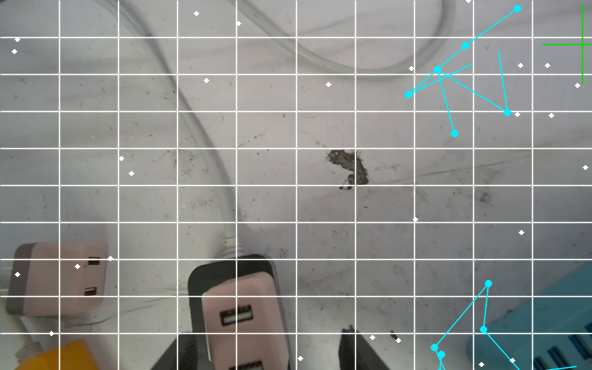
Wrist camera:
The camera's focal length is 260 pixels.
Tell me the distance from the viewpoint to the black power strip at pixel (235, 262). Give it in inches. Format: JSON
{"value_in": 5.6}
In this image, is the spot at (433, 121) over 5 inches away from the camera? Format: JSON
{"value": true}
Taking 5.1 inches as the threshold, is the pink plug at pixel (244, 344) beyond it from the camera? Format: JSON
{"value": false}
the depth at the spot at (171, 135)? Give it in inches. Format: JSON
{"value_in": 7.6}
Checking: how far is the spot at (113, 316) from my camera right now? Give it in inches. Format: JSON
{"value_in": 6.3}
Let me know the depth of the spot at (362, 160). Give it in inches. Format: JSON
{"value_in": 7.6}
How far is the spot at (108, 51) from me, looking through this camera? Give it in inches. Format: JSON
{"value_in": 8.3}
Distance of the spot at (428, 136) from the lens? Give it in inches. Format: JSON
{"value_in": 7.9}
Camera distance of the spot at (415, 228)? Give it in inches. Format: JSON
{"value_in": 7.2}
